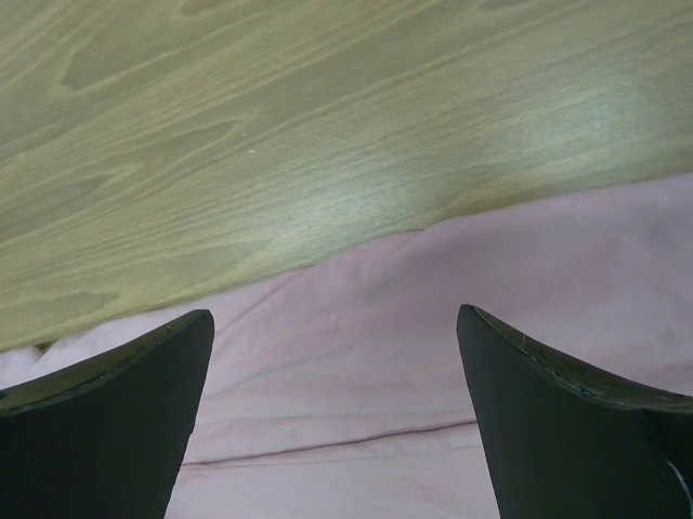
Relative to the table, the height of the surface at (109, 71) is 0 mm.
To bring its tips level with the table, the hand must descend 90 mm.
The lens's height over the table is 224 mm.
